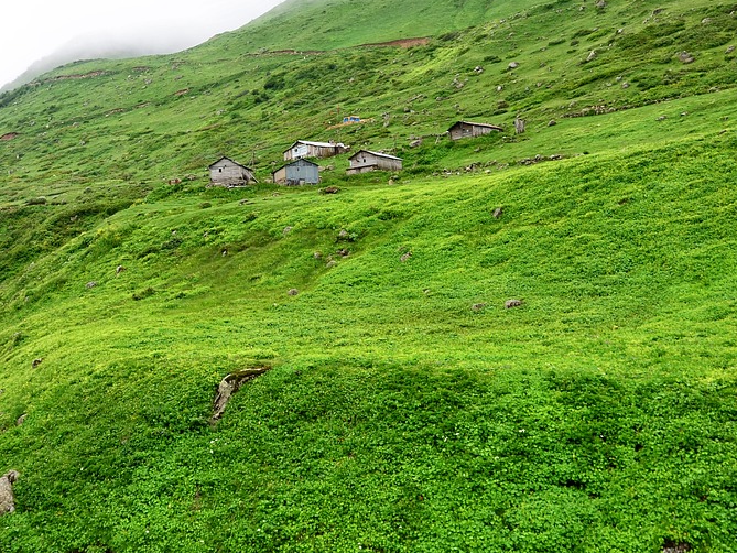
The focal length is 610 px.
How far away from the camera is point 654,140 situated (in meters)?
63.7

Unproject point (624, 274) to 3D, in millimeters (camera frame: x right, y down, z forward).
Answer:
(15857, -184, 39857)

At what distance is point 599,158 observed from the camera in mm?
55140

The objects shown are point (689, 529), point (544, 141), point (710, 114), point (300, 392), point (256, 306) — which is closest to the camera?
point (689, 529)

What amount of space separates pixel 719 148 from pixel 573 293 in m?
21.8

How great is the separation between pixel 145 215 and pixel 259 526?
59.1m

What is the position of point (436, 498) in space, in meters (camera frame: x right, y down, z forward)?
(2.33, 7.85, 22.51)

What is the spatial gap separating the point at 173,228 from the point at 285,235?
50.3ft

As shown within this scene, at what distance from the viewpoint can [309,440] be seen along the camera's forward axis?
85.2 feet

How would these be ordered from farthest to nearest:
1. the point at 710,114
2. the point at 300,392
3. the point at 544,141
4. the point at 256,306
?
the point at 544,141
the point at 710,114
the point at 256,306
the point at 300,392

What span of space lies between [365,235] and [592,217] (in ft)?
62.6

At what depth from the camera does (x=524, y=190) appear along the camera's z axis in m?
53.9

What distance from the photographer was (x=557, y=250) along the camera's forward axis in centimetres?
4447

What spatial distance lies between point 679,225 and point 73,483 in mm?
39438

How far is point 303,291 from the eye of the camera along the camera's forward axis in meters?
48.7

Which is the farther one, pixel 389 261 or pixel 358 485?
pixel 389 261

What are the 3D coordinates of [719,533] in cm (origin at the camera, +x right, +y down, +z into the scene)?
(1052, 773, 1982)

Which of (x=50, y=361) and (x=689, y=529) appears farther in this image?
(x=50, y=361)

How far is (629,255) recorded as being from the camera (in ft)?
137

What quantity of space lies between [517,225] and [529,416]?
27284 mm

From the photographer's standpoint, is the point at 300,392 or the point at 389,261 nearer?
the point at 300,392

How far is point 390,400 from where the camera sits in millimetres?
26743

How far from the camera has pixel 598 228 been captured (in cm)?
4534
